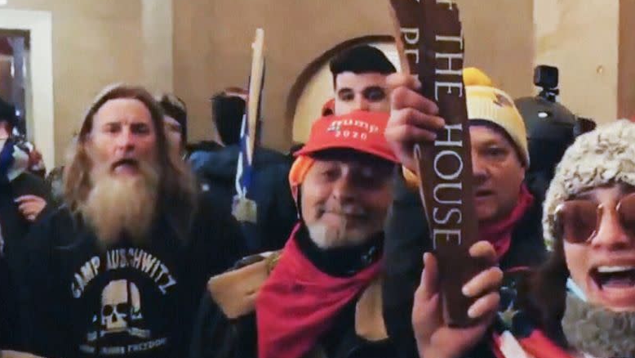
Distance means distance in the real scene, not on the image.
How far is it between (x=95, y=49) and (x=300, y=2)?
320mm

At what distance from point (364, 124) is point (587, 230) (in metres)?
0.31

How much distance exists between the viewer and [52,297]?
1254 mm

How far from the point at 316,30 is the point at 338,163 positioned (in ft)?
1.02

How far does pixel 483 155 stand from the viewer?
993 millimetres

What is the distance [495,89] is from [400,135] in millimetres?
260

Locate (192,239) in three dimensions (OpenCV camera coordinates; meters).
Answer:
(-0.16, 0.08, 1.28)

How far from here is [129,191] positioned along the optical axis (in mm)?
1254

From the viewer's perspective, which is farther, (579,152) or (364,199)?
(364,199)

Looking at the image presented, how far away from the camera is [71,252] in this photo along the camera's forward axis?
4.13 ft

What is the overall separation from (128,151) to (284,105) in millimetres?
210

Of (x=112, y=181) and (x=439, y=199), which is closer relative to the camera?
(x=439, y=199)

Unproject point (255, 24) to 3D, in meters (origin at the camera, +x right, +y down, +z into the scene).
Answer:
(-0.08, -0.21, 1.35)

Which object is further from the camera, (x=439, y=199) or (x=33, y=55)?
(x=33, y=55)

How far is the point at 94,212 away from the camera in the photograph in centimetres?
127

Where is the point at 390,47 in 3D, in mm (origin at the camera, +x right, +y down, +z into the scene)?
(91, -163, 1253)

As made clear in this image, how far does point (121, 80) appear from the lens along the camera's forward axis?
4.74ft

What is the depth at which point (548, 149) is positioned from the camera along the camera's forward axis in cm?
113

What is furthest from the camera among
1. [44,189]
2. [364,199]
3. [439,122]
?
[44,189]

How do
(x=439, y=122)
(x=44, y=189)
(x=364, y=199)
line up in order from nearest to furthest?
(x=439, y=122) < (x=364, y=199) < (x=44, y=189)

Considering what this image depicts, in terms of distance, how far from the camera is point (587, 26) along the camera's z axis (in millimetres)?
1416

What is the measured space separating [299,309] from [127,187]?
305 mm

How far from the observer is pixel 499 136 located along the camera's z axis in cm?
100
